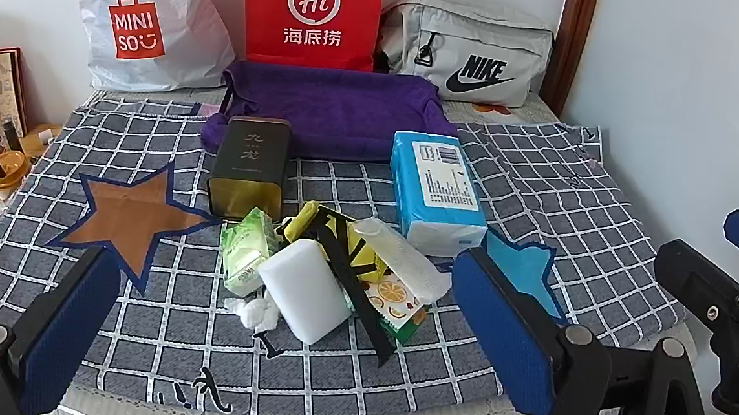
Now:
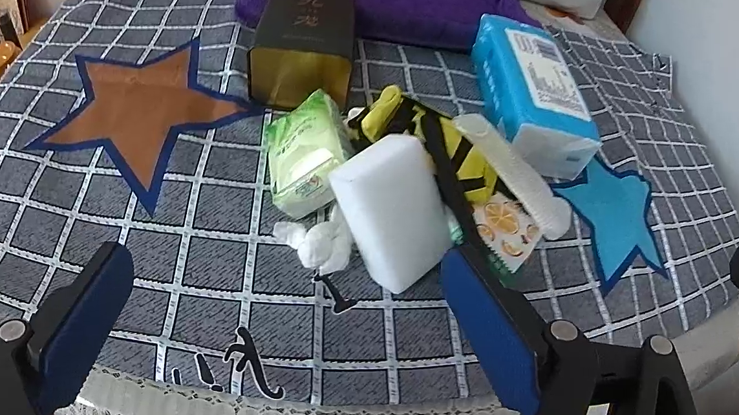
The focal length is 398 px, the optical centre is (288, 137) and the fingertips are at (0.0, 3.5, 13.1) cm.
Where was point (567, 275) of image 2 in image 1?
[459, 331]
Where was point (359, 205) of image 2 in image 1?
[277, 286]
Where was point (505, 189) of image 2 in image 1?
[392, 272]
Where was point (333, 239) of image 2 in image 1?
[265, 309]
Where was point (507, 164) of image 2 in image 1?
[393, 254]
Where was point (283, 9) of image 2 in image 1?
[234, 144]
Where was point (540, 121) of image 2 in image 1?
[430, 217]
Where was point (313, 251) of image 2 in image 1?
[250, 317]
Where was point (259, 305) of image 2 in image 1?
[216, 353]
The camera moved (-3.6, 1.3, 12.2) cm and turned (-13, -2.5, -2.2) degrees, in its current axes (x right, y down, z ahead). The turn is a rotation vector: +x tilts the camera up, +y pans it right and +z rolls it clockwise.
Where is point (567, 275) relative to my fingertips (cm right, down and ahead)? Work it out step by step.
Match in image 1: (459, 331)
Lens distortion: too large to triangulate
Depth ≈ 23.2 cm
Right of the camera ≈ 21.1 cm
Down from the camera ≈ 10.4 cm
Offset = (right, down, depth) - fingertips = (21.1, 10.4, 23.2) - (0.0, 3.5, 13.1) = (21.1, 6.9, 10.1) cm
Between the fingers? no
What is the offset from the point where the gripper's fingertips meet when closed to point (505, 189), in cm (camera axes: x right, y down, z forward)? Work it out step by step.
Match in image 1: (392, 272)
Lens distortion: too large to triangulate
Depth ≈ 26.3 cm
Right of the camera ≈ 16.2 cm
Down from the camera ≈ 3.9 cm
Offset = (right, down, depth) - fingertips = (16.2, 3.9, 26.3) - (0.0, 3.5, 13.1) = (16.2, 0.4, 13.2) cm
Between the fingers? no
